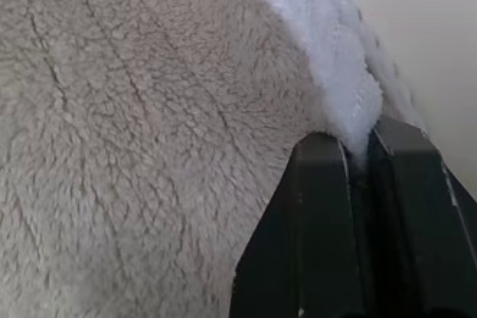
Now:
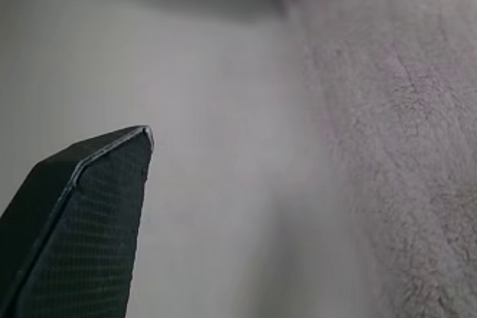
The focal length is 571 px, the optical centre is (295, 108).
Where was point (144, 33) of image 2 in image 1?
out of view
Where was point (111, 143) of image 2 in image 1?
on the gripper
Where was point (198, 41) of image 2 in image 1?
out of view
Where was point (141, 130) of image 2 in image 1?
on the gripper
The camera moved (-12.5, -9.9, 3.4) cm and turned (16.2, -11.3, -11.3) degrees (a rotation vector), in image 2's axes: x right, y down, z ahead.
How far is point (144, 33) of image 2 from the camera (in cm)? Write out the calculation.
Same point in image 1: out of view, so can't triangulate
Estimated depth ≈ 21.3 cm
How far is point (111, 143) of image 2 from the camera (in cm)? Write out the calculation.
Same point in image 1: it moves with the camera, so can't triangulate
Estimated depth ≈ 8.6 cm
